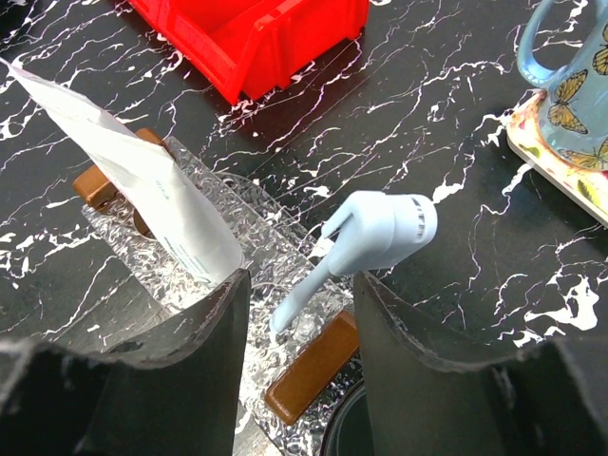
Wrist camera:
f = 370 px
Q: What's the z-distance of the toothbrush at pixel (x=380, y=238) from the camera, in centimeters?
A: 8.7 cm
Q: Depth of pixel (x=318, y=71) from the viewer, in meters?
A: 0.356 m
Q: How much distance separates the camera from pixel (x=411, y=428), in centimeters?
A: 7.1 cm
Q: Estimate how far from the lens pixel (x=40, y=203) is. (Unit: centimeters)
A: 31.6 cm
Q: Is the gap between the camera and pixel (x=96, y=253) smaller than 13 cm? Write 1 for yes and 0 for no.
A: 0
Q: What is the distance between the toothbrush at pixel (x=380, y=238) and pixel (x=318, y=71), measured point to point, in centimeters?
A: 31.1 cm
